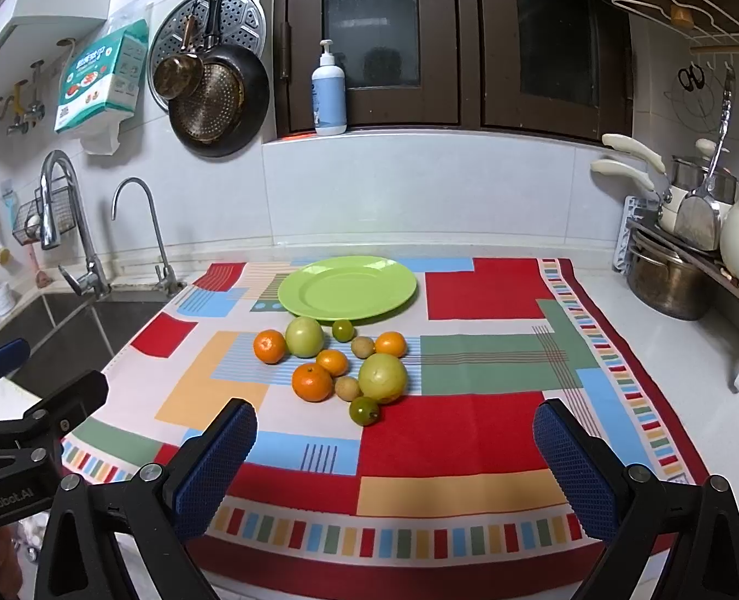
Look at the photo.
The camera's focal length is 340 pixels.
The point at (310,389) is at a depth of 32.7 cm.
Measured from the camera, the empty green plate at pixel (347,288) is 55.2 cm away.
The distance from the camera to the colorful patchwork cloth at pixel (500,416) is 29.9 cm.
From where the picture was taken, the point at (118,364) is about 38.0 cm away.
